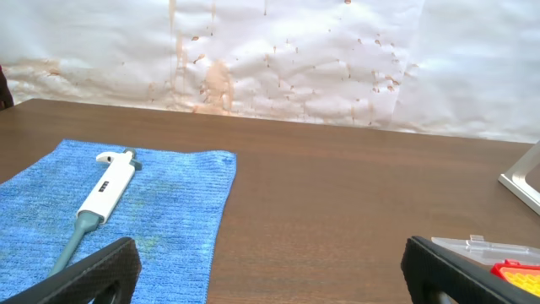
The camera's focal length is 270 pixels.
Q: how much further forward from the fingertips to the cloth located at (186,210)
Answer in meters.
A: 0.195
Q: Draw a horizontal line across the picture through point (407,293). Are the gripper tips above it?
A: yes
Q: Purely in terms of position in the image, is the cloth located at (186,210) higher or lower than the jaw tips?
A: higher
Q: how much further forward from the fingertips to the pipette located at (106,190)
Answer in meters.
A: 0.193
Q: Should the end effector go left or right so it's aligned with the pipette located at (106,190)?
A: left
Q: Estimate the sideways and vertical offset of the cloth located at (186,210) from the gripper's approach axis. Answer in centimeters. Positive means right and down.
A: (-10.9, 14.2)
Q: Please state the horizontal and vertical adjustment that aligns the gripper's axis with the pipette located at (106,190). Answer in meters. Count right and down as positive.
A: (-0.205, 0.115)
